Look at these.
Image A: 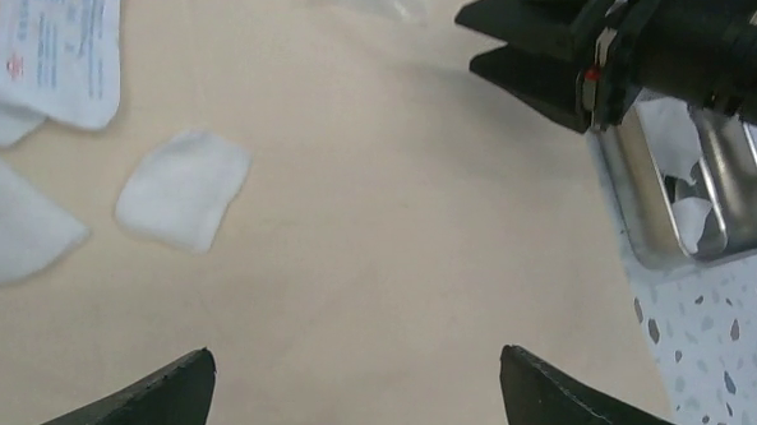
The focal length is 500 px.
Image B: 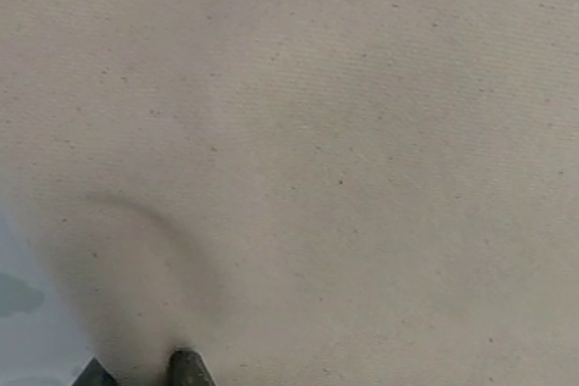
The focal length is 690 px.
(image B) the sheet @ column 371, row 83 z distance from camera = 144 mm
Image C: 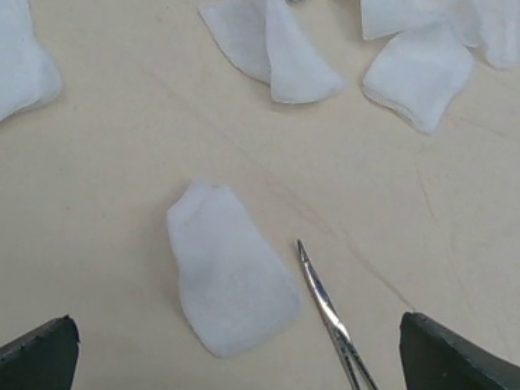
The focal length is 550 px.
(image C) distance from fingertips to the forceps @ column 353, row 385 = 115 mm
